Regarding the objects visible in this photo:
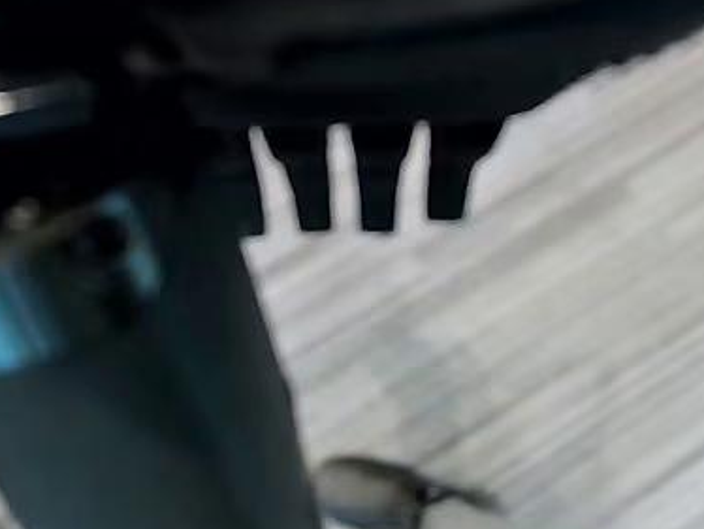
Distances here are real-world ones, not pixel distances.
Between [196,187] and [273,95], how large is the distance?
14 millimetres

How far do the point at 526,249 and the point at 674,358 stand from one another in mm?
212

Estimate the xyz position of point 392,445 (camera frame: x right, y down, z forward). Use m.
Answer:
(0.045, 0.199, 0.639)

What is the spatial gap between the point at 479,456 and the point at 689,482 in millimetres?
247

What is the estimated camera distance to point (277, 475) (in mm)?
73

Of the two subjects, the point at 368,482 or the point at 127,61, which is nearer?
the point at 127,61

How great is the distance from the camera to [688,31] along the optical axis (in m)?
0.06

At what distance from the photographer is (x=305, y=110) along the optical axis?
0.222 ft

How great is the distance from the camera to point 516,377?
64.8cm

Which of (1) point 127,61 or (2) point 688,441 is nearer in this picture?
(1) point 127,61

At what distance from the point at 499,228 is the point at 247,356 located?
628mm

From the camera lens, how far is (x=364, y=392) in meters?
0.64

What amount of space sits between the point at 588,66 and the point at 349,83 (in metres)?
0.03

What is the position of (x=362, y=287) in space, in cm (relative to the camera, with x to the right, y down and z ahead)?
(1.2, 2.6, 65.9)

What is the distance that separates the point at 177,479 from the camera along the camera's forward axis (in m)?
0.06

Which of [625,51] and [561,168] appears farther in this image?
[561,168]

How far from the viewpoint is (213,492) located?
6.6cm

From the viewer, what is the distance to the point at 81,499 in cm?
6.4

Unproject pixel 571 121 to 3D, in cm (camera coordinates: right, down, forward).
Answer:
(27.1, -17.7, 68.5)

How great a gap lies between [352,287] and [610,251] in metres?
0.31

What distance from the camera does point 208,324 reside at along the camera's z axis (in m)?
0.07
